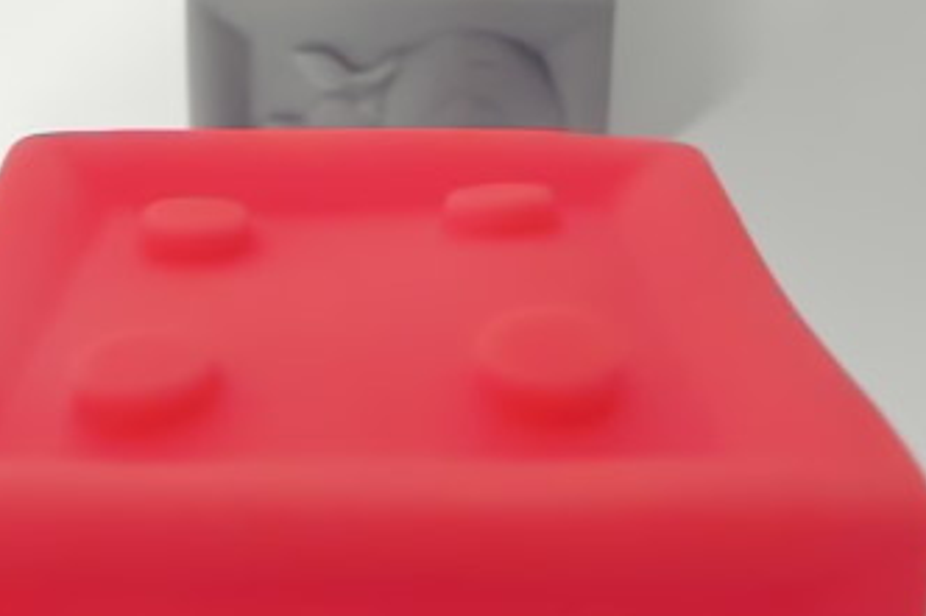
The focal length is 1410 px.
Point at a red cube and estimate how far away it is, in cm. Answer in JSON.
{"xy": [495, 441], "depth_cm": 7.1}
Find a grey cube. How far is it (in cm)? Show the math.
Position in the image: (327, 23)
Edges: (190, 20), (612, 23)
Size in pixels = √((612 − 190)² + (23 − 20)²) = 422 px
Real size ≈ 5.2 cm
Distance = focal length × real size ÷ size in pixels = 1410 × 5.2 ÷ 422 = 17.4 cm
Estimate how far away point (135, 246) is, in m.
0.09
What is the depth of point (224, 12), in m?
0.17
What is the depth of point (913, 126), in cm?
23.2
